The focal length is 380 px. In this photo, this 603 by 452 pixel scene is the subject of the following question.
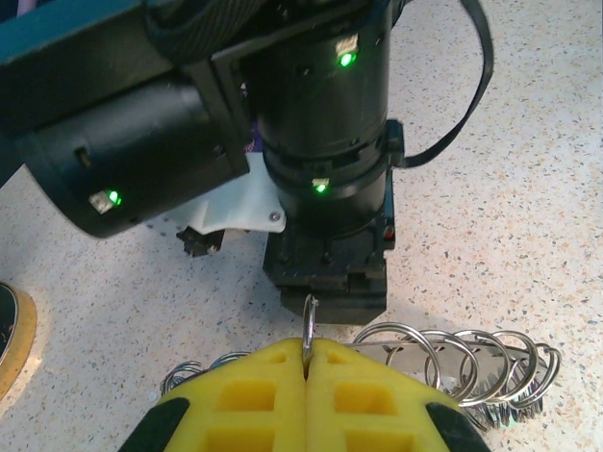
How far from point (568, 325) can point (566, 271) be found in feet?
0.122

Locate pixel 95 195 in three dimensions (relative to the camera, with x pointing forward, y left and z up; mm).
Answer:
(110, 61, 9)

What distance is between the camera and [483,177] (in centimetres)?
30.4

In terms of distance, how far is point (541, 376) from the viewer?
209 mm

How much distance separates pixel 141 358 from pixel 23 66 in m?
0.269

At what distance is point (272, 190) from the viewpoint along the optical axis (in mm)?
195

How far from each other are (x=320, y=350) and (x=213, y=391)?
2.6cm

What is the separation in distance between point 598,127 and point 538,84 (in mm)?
71

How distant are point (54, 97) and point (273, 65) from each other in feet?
0.202

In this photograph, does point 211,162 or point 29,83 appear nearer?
point 29,83

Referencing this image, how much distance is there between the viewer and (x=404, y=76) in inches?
16.00

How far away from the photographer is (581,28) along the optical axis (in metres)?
0.365

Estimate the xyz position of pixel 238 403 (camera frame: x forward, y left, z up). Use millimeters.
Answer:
(72, 12, -34)

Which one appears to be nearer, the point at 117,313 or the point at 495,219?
the point at 495,219

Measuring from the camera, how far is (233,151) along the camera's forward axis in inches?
4.77

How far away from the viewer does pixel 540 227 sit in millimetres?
267

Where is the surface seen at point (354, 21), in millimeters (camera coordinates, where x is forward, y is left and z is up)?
(108, -15, 59)

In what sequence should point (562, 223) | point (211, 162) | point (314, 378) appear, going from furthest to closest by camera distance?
point (562, 223) > point (211, 162) > point (314, 378)

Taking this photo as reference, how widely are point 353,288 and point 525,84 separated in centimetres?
28.5

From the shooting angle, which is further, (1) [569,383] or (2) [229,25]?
(1) [569,383]

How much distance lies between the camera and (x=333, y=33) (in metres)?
0.107

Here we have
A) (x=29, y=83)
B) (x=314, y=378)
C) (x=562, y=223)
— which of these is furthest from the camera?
(x=562, y=223)

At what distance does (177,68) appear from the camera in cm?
10.4
